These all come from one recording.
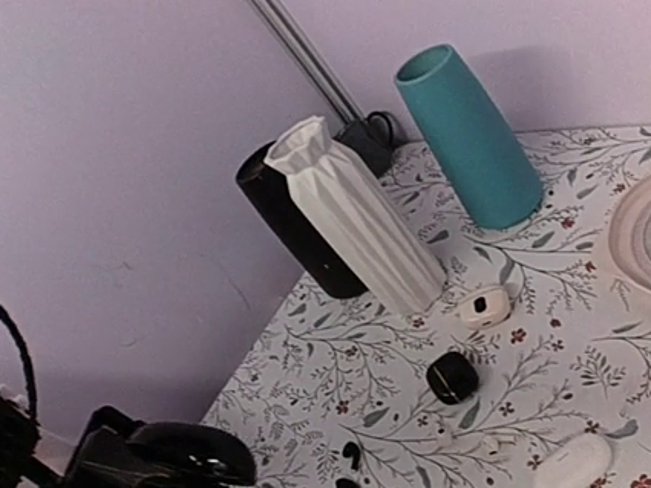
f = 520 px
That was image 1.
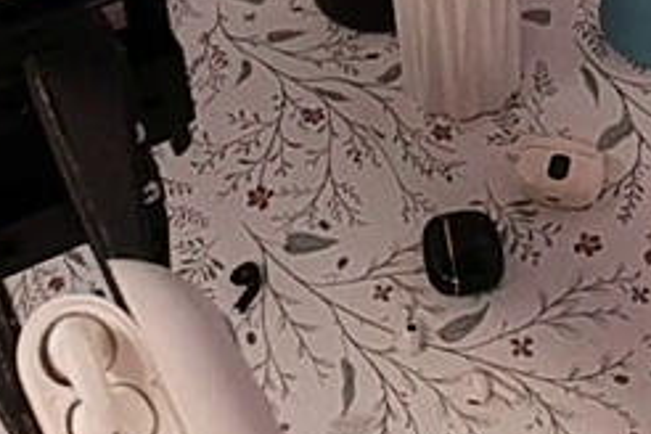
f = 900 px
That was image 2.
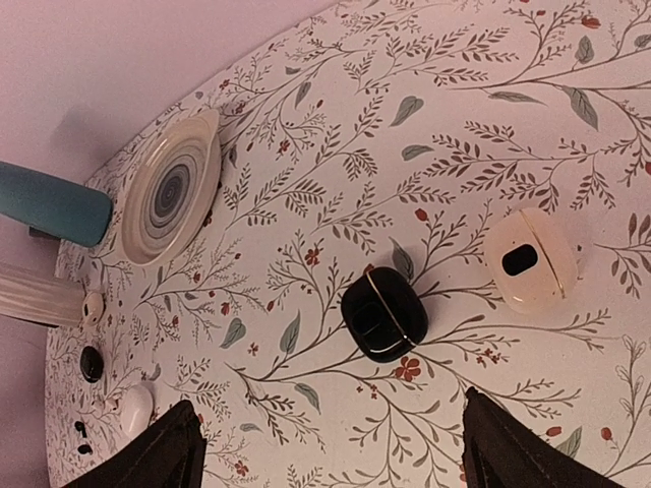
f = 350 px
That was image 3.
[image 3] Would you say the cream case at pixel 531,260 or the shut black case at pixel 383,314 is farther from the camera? the shut black case
